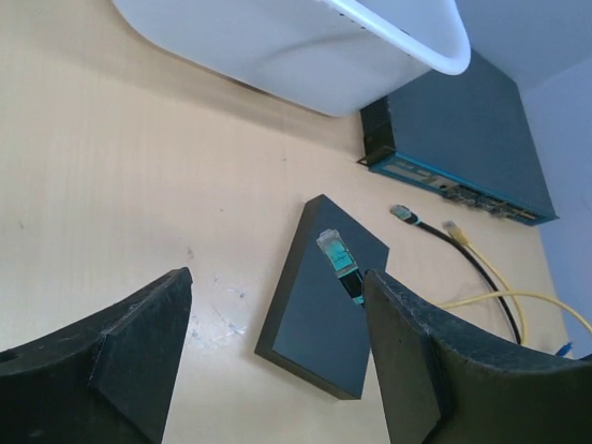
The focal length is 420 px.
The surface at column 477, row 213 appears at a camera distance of 25.1 inches.
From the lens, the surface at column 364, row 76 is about 15.3 inches away.
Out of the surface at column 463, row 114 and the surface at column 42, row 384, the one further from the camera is the surface at column 463, row 114.
